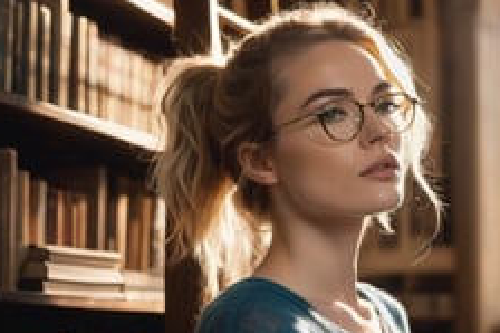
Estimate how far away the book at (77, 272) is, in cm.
263.3
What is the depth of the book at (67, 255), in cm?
267.8
